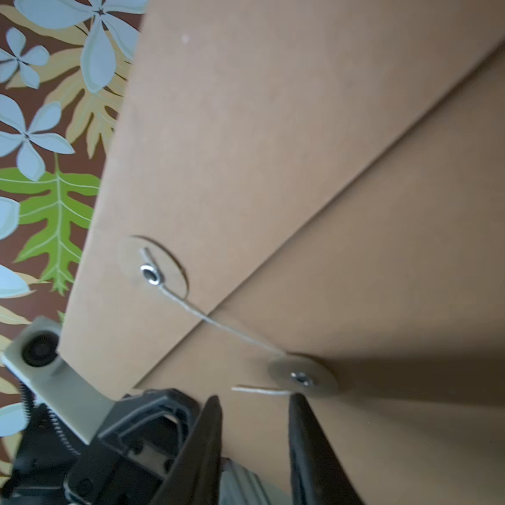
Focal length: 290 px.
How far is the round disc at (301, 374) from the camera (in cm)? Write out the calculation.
True size ~ 2.2 cm
Endpoints: (268, 364), (337, 385)
Size in the image = sqrt((337 - 268)**2 + (385 - 364)**2) = 72 px
Distance = focal length * true size / size in the image = 290 * 2.2 / 72 = 8.9 cm
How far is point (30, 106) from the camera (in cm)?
53.9
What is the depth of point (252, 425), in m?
0.14
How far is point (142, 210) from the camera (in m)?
0.08
